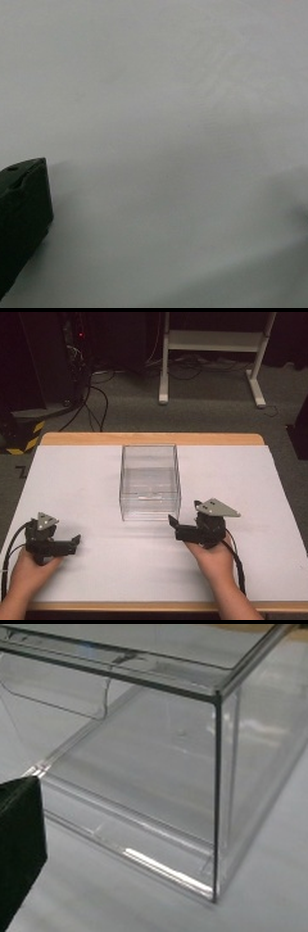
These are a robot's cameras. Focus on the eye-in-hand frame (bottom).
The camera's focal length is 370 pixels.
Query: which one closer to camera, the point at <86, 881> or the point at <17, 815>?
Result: the point at <17, 815>
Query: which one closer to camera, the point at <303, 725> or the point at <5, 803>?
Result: the point at <5, 803>
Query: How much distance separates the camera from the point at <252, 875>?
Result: 182 mm
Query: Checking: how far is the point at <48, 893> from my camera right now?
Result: 188 mm
